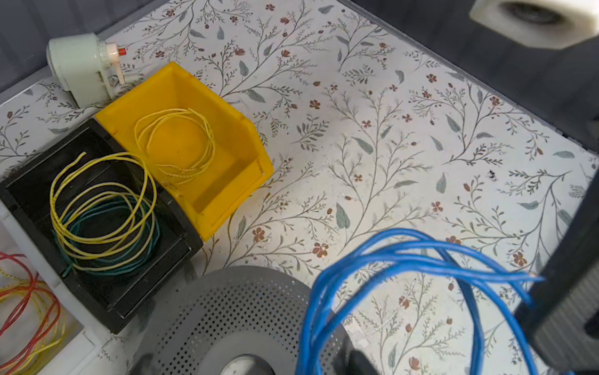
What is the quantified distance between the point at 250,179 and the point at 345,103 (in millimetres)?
208

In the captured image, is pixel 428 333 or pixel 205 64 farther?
pixel 205 64

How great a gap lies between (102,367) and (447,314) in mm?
372

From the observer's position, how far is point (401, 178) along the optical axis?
503mm

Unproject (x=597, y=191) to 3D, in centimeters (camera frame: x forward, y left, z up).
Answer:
(14.2, -10.2, -0.1)

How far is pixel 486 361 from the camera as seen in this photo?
0.418 meters

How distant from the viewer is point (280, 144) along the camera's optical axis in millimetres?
497

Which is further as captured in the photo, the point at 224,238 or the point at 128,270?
the point at 224,238

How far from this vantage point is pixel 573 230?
5.54 inches

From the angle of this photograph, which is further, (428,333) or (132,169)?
(428,333)

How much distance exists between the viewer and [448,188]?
20.00 inches

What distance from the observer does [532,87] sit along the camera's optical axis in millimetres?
633

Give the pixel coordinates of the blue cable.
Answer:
(314,345)

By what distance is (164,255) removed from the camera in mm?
364

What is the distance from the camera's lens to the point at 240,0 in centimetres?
61.7

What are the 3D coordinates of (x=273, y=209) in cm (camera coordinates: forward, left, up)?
(45.4, 3.5, -2.5)

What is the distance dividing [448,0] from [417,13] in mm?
57

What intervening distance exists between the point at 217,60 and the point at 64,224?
0.318m
